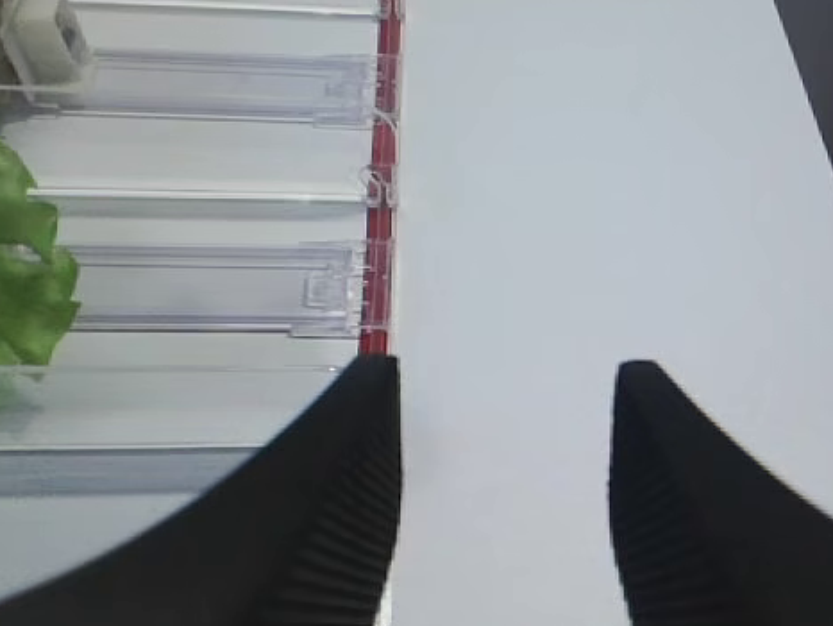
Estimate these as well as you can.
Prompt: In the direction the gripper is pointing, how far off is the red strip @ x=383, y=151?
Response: Close to 25.8 cm.

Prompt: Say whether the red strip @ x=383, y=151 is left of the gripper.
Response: Yes

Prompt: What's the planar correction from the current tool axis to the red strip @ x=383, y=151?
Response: You'd move 5.6 cm left and 4.2 cm down.

